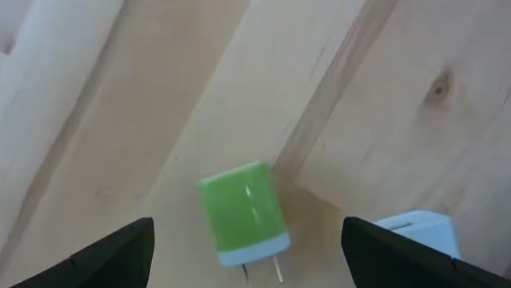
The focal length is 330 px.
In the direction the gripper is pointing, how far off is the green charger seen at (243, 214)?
1.3 centimeters

